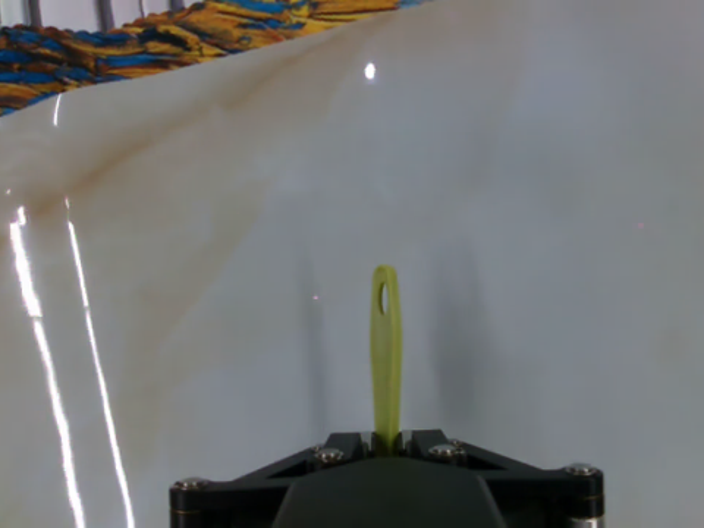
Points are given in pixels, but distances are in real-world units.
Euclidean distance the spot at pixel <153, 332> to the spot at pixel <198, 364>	0.028 meters.
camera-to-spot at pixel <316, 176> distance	0.338 meters.
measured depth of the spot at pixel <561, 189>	0.322 meters.
